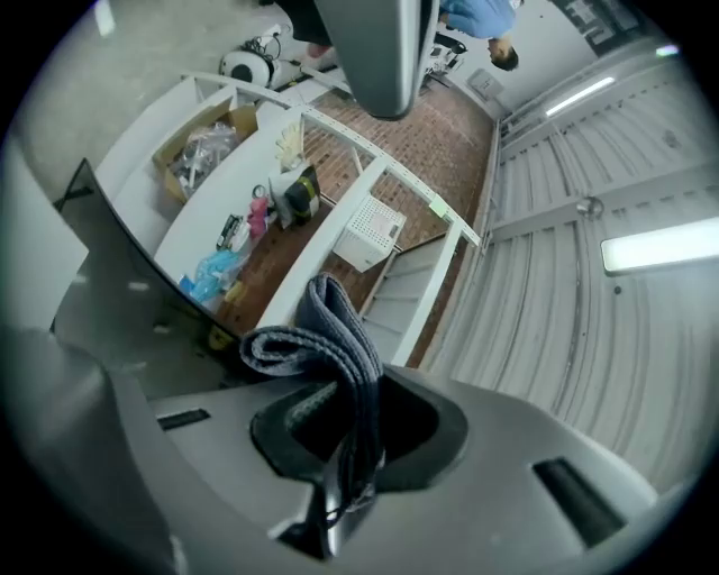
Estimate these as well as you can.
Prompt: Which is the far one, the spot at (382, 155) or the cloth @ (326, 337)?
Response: spot at (382, 155)

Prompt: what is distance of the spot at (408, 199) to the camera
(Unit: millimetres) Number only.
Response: 1414

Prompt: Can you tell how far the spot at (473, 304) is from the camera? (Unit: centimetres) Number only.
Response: 158.2

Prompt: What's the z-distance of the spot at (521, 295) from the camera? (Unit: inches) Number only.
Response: 45.3

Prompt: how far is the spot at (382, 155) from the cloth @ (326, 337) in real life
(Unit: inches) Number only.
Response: 29.1

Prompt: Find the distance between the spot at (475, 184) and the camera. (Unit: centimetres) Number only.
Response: 178.1

